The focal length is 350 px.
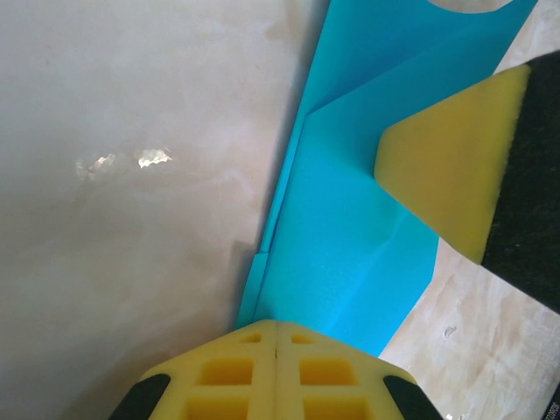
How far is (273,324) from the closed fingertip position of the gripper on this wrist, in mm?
8

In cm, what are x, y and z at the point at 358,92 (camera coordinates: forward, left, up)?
(10.0, -2.5, 3.5)

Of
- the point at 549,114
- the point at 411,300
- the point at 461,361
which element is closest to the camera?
the point at 549,114

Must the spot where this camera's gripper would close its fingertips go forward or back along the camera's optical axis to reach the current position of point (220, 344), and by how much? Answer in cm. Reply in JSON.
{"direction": "back", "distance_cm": 1.7}

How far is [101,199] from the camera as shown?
65 millimetres

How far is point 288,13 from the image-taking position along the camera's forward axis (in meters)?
0.086

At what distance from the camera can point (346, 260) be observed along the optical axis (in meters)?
0.108

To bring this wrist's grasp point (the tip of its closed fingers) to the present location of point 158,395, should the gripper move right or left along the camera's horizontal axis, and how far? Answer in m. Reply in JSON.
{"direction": "left", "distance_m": 0.020}

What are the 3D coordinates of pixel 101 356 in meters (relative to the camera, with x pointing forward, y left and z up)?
(0.069, 0.035, -0.029)

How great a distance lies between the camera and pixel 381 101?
4.16 inches

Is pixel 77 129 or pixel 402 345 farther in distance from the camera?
pixel 402 345

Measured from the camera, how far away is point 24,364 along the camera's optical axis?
6.0 cm

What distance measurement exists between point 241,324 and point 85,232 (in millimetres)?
45

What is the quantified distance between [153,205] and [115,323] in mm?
25

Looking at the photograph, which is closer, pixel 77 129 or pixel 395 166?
pixel 77 129

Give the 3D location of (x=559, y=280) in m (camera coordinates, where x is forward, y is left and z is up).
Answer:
(0.042, -0.035, -0.008)

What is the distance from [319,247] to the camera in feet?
0.330

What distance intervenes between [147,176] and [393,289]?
100 mm

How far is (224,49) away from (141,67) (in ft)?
0.065

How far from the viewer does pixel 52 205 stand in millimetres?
60

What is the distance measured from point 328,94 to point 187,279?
6.1 centimetres

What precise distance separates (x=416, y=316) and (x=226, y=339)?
0.342ft

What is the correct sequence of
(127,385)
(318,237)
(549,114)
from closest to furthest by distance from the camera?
1. (549,114)
2. (127,385)
3. (318,237)

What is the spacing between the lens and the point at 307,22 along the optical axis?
9.0 centimetres

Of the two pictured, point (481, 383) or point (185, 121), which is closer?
point (185, 121)

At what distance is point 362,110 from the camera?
0.102m

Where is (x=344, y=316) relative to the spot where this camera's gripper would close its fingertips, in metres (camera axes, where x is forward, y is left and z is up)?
(0.019, -0.022, 0.000)
